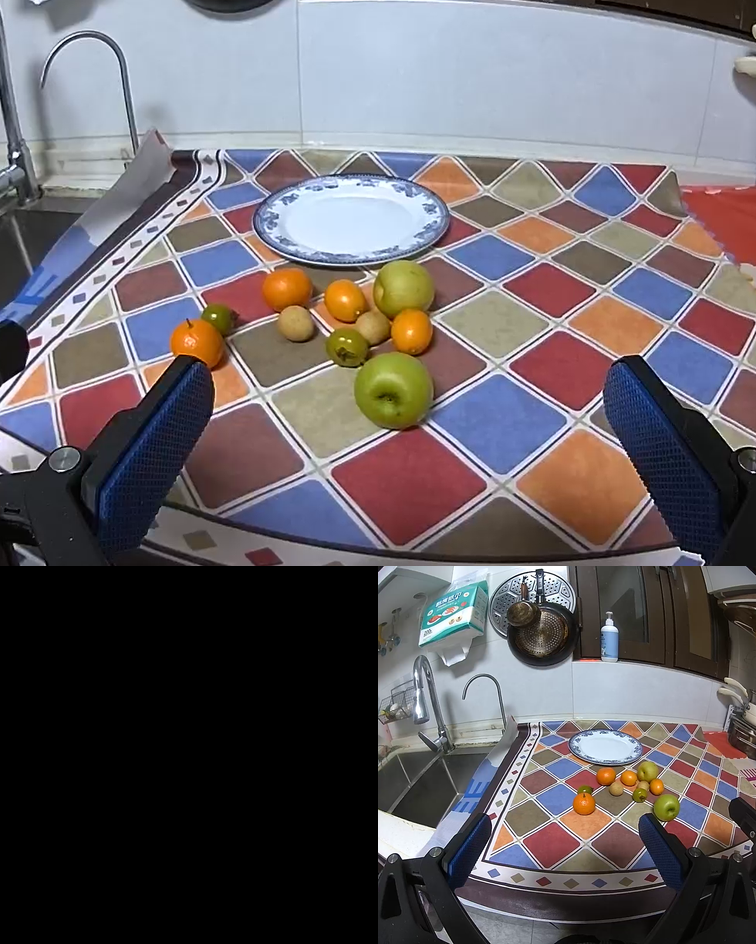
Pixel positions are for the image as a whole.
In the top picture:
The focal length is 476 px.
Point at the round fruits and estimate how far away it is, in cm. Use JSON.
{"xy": [395, 388], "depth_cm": 26.9}
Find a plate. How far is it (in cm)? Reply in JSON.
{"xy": [279, 238], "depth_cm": 48.1}
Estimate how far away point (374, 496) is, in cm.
23.6
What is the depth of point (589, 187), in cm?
60.7
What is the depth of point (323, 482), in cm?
24.4
